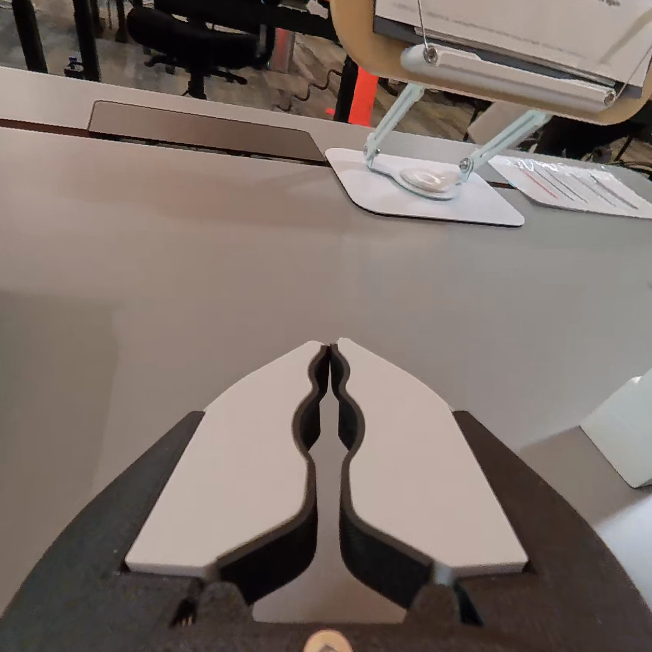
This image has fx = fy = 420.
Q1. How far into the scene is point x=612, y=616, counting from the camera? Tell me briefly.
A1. Point x=612, y=616 sits about 0.052 metres away.

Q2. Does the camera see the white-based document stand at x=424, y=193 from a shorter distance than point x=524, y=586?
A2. Nope

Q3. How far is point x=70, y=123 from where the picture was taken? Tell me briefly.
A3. It's 0.459 metres away.

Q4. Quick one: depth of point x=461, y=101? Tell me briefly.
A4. It's about 4.541 metres away.

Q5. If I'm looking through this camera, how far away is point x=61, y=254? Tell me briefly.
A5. That's 0.295 metres.

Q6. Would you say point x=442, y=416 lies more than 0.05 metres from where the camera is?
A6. Yep

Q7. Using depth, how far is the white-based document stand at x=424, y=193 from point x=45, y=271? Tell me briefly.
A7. 0.392 metres

